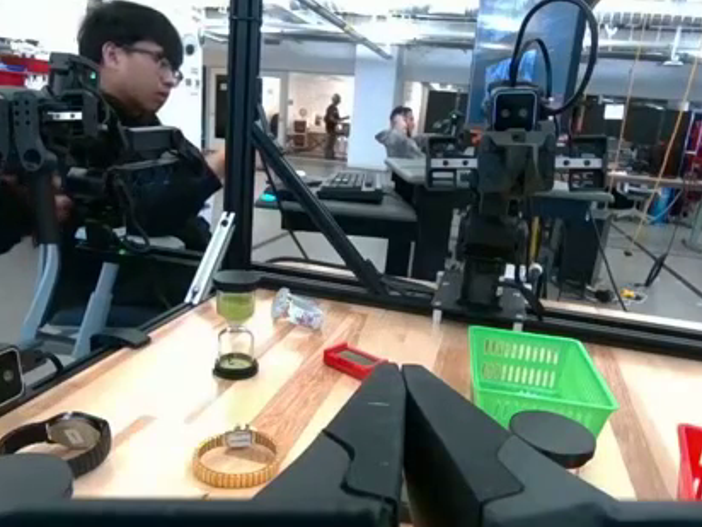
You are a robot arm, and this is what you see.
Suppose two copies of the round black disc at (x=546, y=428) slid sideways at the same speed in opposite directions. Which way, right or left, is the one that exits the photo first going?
Right

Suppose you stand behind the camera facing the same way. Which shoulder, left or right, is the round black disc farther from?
Left

